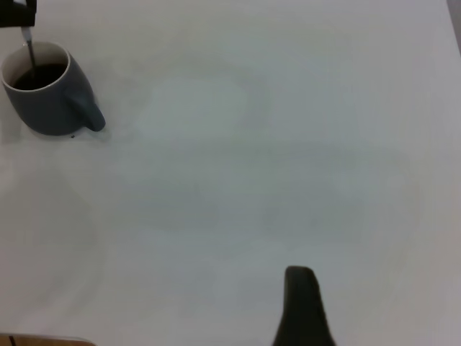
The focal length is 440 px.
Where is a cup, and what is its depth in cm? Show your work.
Position in the image: (47, 101)
Edge pixels: (15, 110), (85, 75)
Size in the image = sqrt((85 - 15)**2 + (110 - 75)**2) = 78 px
True size ~ 9.5 cm
Depth = focal length * true size / size in the image = 440 * 9.5 / 78 = 53.6 cm
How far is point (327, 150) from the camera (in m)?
0.562
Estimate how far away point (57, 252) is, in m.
0.498
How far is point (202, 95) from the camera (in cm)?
61.0
